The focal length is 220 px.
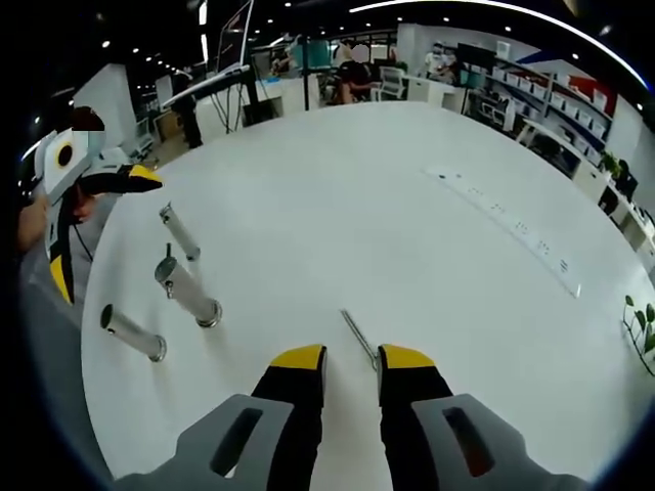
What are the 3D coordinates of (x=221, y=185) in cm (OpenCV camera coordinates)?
(-17.9, -9.7, 28.0)

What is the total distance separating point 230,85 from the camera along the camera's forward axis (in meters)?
0.49

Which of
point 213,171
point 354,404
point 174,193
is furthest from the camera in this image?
point 213,171

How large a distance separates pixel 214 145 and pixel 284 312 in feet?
1.56

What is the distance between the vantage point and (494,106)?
2.69m

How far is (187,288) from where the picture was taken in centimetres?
11.4

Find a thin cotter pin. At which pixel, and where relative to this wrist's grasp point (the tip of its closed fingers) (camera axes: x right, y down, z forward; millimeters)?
(358, 335), offset (8, -3, 17)

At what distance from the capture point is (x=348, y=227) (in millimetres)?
213

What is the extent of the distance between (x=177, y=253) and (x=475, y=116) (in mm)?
4571

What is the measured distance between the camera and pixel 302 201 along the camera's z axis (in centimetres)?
24.3

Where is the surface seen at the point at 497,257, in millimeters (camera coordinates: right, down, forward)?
(165, 7, 185)

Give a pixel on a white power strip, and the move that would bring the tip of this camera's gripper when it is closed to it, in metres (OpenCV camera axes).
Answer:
[513,230], offset (0.215, -0.087, 0.086)

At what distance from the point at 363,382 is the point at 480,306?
0.11 m

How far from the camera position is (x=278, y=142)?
0.38m

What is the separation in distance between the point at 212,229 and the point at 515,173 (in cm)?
54.3

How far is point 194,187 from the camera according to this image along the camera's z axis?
11.25 inches

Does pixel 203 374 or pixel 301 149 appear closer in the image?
pixel 203 374

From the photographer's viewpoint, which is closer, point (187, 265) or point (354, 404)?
point (354, 404)

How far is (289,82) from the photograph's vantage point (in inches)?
59.45
